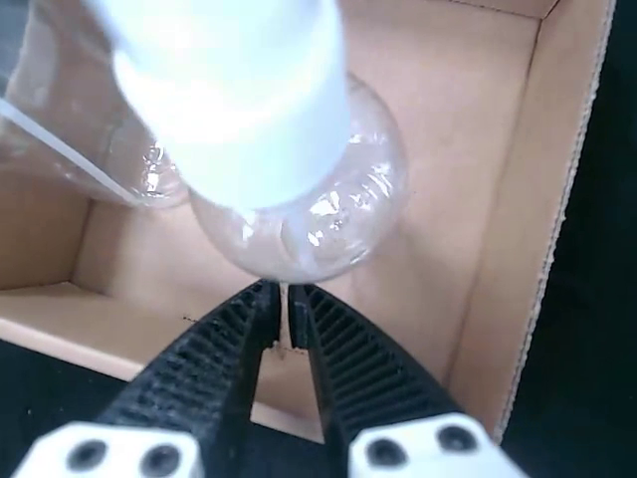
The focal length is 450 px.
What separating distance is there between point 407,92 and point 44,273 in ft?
0.480

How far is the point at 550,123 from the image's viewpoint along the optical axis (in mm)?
131

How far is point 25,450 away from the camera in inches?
7.09

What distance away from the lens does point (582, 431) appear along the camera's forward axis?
0.154 metres

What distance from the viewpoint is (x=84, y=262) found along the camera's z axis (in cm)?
17.8

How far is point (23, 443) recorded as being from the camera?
0.592 ft

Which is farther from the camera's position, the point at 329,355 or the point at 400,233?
the point at 400,233

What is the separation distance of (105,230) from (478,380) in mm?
145

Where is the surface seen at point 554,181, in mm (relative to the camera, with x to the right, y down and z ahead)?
(64, -14, 119)

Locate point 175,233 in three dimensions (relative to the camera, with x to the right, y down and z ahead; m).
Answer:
(-0.053, 0.000, 0.175)

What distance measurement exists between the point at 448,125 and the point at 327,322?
3.58 inches

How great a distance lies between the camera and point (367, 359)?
0.097 meters

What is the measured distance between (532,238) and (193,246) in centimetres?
11.7

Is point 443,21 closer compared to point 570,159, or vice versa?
point 570,159

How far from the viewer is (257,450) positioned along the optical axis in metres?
0.169

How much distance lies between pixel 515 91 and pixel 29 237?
0.579 feet

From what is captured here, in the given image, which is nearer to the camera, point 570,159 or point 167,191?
point 570,159

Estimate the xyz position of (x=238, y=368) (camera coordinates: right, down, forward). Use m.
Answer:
(-0.015, 0.028, 0.093)

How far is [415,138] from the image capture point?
0.164 metres

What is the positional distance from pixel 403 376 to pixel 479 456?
0.022 m

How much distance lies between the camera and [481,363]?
136 mm
